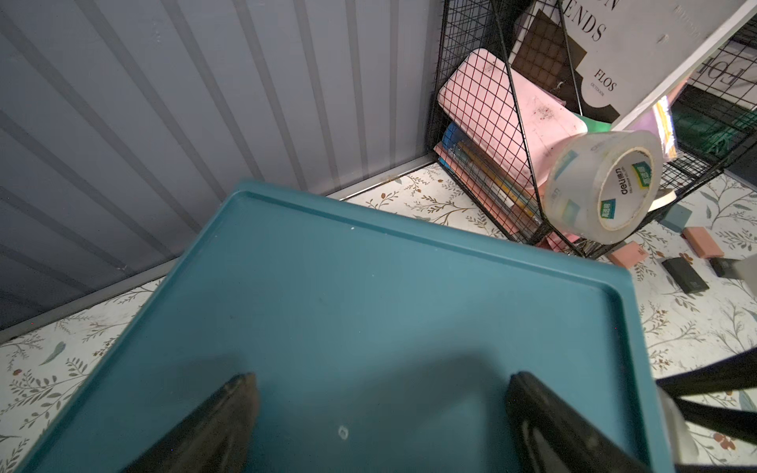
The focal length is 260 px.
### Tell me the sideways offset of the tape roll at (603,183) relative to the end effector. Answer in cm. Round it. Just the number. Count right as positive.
22

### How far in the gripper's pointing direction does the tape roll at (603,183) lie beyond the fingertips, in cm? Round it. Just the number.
18

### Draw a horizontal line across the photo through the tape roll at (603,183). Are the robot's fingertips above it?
no

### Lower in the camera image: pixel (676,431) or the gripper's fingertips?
pixel (676,431)

